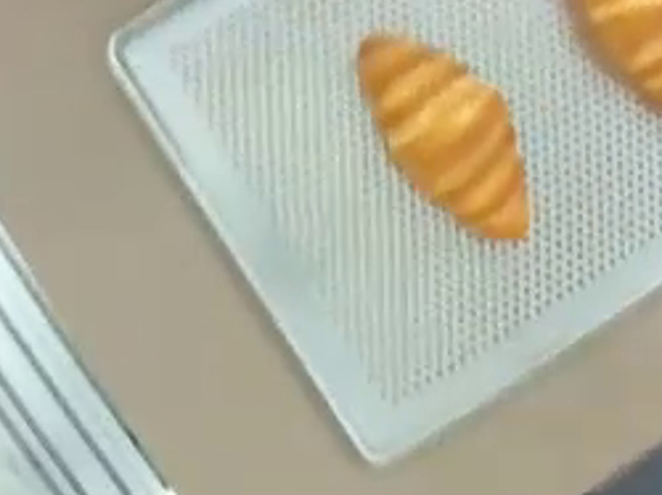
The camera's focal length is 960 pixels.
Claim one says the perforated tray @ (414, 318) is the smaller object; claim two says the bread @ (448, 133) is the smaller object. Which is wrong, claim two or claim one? Claim one
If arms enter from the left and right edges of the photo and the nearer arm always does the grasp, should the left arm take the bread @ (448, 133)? No
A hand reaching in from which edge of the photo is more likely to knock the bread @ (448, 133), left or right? Right
